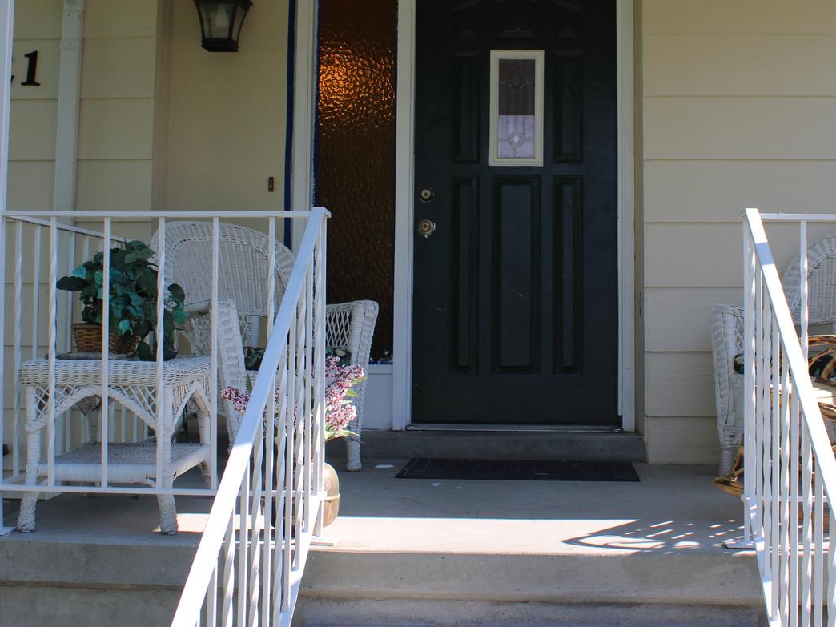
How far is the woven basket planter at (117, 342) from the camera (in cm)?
268.2
